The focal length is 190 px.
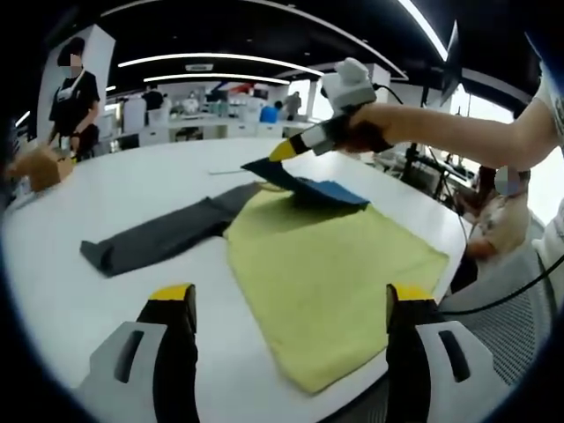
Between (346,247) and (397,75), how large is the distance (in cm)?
554.5

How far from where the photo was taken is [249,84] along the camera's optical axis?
17.438ft

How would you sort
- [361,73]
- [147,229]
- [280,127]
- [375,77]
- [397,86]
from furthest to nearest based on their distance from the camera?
[397,86]
[375,77]
[280,127]
[147,229]
[361,73]

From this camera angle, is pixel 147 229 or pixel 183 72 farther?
pixel 183 72

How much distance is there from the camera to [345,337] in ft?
0.51

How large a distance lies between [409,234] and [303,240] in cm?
24.4

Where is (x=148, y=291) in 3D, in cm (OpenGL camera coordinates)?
(-17.1, -10.0, -16.1)

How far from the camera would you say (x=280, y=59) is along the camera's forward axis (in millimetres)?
4238

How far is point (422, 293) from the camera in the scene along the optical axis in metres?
0.08

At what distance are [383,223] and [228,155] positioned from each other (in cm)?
60.3

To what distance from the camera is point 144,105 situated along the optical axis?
1.48 meters

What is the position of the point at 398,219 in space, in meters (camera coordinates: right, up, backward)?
(0.267, -0.029, -0.405)

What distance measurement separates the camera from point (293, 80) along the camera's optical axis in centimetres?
562.5

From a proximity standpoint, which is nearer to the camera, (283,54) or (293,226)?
(293,226)

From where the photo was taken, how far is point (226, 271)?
0.723 ft

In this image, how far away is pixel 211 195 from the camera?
394 millimetres

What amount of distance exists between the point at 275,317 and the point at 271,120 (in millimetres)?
2759

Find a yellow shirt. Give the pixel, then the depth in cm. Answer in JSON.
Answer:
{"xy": [330, 264], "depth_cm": 25.4}

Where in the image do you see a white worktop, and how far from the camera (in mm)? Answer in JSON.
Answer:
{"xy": [131, 189], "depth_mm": 365}
